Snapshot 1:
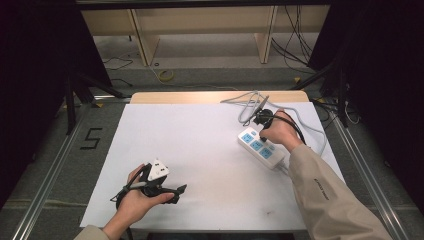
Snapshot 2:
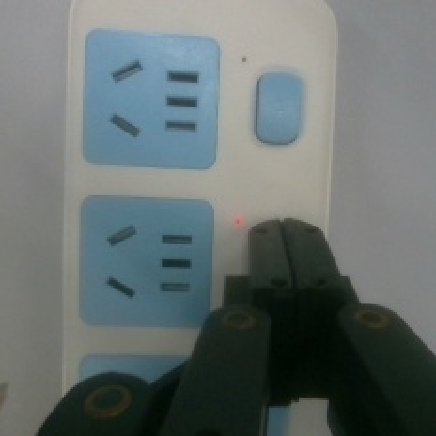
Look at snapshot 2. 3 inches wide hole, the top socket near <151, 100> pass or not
yes
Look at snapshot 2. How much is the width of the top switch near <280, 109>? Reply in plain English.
I'd estimate 0.5 inches.
